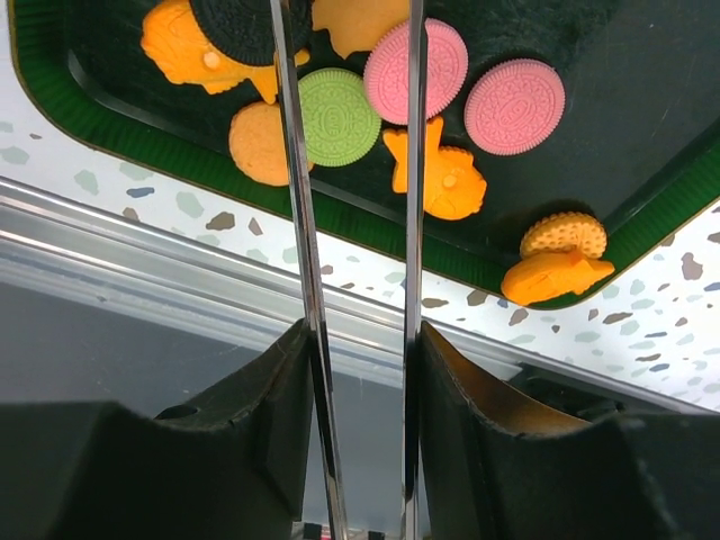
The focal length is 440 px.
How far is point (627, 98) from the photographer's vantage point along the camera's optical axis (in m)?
0.204

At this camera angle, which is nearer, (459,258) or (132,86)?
(132,86)

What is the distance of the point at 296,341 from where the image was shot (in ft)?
0.393

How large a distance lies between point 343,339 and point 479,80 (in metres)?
0.212

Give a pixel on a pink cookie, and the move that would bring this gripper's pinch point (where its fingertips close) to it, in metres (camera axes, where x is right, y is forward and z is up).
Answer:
[443, 65], offset (0.032, 0.031, 0.104)

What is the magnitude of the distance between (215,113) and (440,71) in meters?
0.106

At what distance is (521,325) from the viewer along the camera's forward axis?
13.19 inches

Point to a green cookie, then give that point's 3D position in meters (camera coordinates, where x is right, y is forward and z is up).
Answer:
[339, 116], at (-0.013, 0.197, 0.071)

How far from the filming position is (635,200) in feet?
0.811

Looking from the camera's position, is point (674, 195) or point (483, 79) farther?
point (674, 195)

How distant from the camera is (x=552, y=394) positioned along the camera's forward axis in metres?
0.387

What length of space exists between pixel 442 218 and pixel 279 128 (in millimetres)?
104

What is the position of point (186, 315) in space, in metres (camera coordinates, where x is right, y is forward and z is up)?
(-0.132, 0.319, -0.028)

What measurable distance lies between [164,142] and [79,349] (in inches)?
8.72

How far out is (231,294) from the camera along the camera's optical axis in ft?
0.998

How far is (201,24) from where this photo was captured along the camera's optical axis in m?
0.154

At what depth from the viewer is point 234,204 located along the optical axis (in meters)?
0.253

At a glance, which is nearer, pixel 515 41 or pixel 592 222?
pixel 515 41

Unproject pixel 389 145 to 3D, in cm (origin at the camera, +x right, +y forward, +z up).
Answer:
(1.0, 21.0, 6.2)
